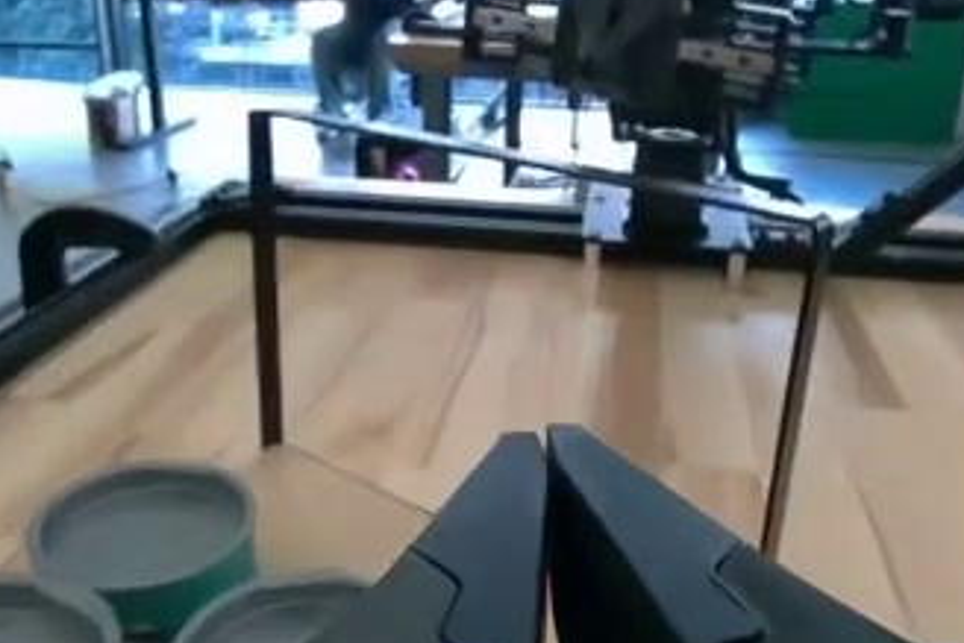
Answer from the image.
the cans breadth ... 6.1 cm
